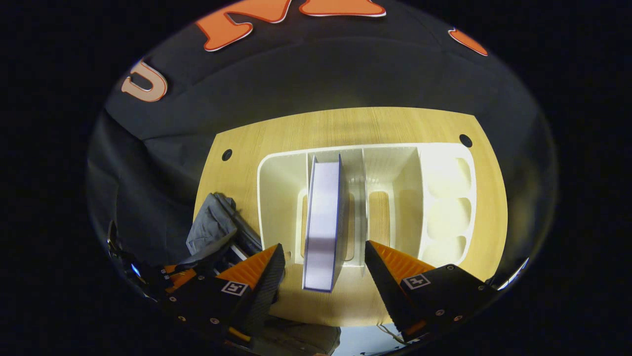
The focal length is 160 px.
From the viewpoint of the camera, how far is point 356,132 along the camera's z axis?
43.4 centimetres

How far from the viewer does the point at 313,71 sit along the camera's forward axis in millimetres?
287

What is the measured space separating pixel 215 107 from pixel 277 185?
0.40 m

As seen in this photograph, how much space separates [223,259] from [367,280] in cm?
40.4

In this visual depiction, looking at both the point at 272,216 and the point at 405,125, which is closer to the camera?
the point at 272,216

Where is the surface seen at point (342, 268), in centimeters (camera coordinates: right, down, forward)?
(5.8, 22.5, 31.0)

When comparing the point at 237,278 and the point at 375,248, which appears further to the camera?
the point at 375,248

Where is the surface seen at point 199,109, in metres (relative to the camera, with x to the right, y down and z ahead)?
(-0.405, -0.286, 0.371)

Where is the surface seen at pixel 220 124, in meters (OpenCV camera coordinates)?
(-0.387, -0.262, 0.508)

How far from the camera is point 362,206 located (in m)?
0.34

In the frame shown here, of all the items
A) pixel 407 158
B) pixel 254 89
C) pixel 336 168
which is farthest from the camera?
pixel 254 89

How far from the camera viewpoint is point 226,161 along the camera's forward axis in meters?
0.54

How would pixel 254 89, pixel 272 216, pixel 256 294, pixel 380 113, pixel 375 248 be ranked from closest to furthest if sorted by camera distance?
pixel 256 294 < pixel 375 248 < pixel 272 216 < pixel 254 89 < pixel 380 113

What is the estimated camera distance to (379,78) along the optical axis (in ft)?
0.97

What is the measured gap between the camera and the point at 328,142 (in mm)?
447

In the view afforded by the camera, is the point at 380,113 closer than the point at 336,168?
No

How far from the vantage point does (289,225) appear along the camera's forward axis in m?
0.35

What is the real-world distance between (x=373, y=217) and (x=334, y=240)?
23.0 cm

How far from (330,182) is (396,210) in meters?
0.24

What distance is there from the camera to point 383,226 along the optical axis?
323mm

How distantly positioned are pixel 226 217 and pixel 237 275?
38.5 cm

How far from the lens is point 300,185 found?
0.37 meters

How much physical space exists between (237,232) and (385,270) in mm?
430
